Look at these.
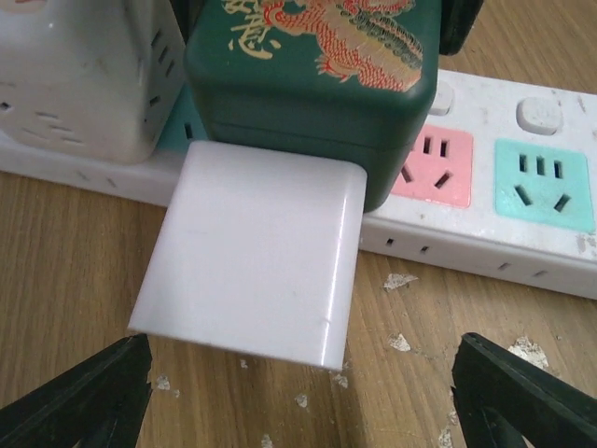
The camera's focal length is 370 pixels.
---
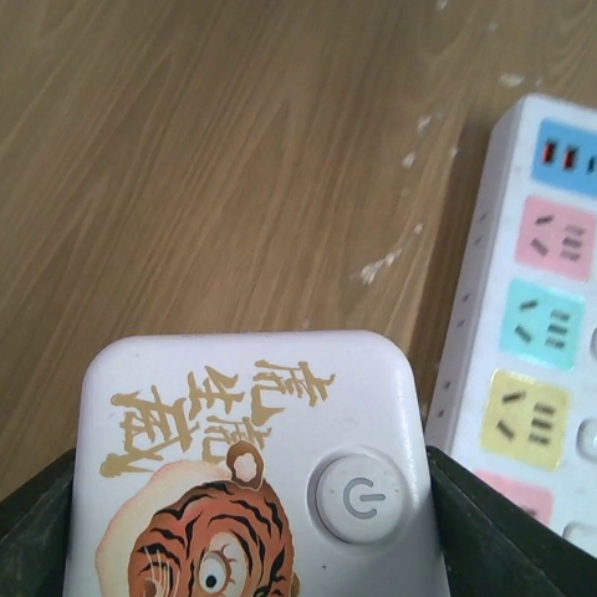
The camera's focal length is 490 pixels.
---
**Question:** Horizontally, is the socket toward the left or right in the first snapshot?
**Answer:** right

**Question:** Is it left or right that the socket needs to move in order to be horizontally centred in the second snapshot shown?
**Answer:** left

